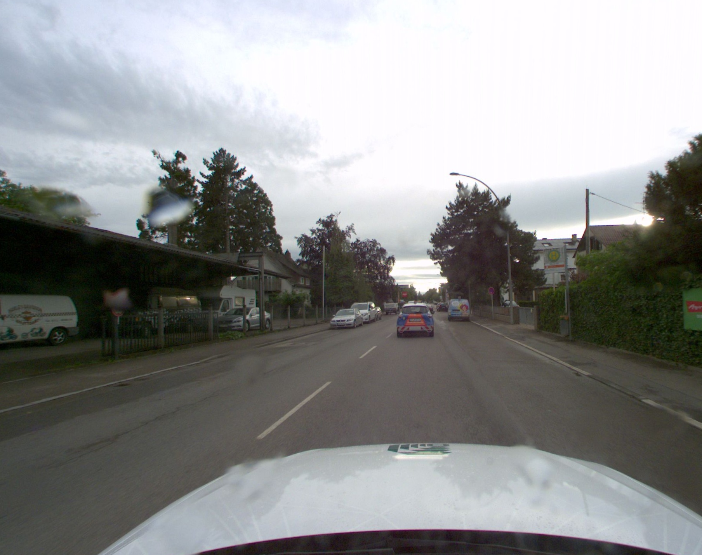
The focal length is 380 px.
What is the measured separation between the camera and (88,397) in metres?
8.21

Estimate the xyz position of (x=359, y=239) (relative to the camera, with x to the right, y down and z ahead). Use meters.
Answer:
(1.90, -6.02, 62.47)

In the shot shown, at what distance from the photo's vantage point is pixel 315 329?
25.2 metres

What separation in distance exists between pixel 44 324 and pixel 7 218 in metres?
5.69

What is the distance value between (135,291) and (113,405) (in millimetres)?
14515

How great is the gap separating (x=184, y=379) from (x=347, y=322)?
17.5 meters

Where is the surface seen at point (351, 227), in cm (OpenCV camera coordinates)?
(67, -811, 6390)

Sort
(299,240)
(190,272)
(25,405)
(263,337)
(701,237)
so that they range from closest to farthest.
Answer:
1. (701,237)
2. (25,405)
3. (263,337)
4. (190,272)
5. (299,240)

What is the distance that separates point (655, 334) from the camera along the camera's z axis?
7.84 metres

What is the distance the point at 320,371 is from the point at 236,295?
19164 mm

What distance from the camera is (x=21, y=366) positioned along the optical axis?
11.5 m

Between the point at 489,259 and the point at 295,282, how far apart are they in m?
28.1

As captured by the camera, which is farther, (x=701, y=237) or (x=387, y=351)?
(x=387, y=351)

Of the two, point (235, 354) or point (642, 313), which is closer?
point (642, 313)

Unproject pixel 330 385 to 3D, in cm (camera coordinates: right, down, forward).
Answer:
(-34, 200, 710)

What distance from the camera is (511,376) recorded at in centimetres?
698

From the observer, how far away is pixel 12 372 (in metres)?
10.8

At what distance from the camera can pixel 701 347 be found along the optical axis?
20.6 ft

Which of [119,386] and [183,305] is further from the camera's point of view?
[183,305]

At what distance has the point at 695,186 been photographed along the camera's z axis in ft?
20.6

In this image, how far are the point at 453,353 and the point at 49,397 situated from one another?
30.2ft

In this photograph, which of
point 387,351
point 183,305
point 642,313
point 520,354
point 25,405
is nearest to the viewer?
point 25,405

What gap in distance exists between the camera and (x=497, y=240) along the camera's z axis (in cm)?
3106
